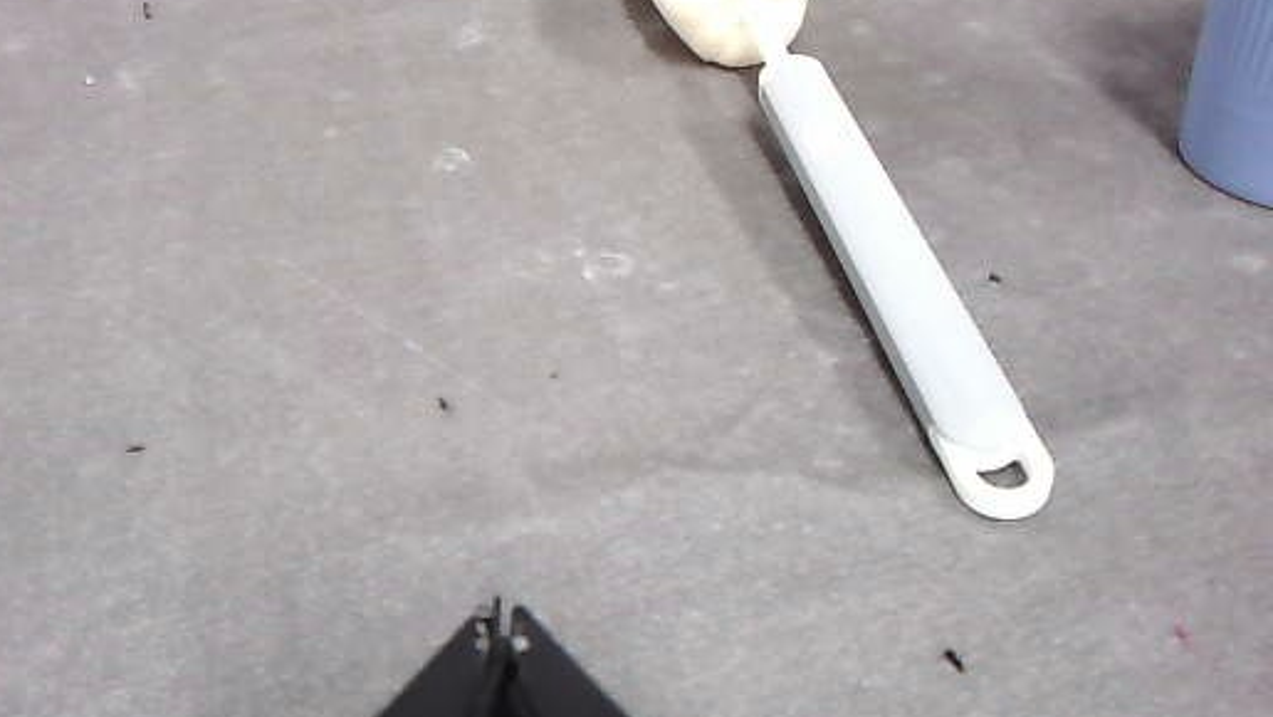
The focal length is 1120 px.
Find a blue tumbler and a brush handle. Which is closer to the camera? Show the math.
Blue tumbler: at (1227, 134), depth ~ 30.4 cm
Brush handle: at (957, 386), depth ~ 24.4 cm
Depths: 24.4 < 30.4
Answer: brush handle
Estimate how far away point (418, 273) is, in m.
0.30
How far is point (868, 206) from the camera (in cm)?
28.4
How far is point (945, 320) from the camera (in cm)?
25.5
